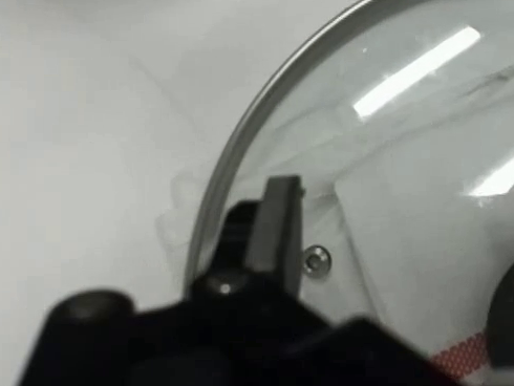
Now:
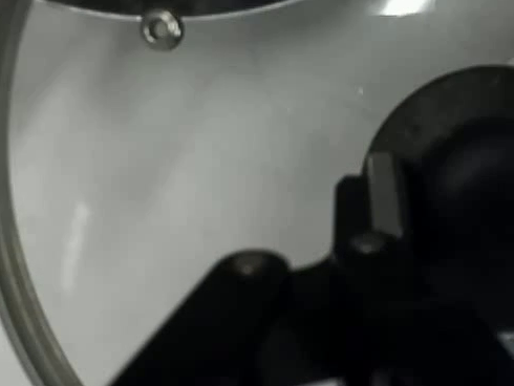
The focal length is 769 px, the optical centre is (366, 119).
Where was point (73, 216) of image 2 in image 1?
out of view
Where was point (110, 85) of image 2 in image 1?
out of view
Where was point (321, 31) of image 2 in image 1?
out of view
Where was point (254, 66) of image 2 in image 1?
out of view
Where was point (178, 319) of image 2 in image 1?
on the gripper
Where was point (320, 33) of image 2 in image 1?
out of view
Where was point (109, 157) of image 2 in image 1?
out of view
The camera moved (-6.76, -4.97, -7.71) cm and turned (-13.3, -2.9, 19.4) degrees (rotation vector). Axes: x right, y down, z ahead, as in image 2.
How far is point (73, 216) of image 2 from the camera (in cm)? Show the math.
In image 1: out of view, so can't triangulate
Depth by eye: about 36.1 cm
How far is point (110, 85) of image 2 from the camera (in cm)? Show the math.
In image 1: out of view, so can't triangulate
Depth by eye: about 34.8 cm
